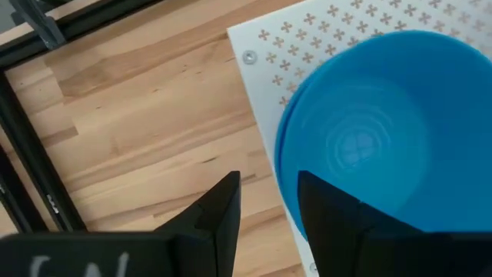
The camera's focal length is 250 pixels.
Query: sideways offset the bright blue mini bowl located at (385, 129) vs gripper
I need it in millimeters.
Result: 81 mm right
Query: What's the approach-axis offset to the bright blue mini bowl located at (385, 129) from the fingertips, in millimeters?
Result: About 61 mm
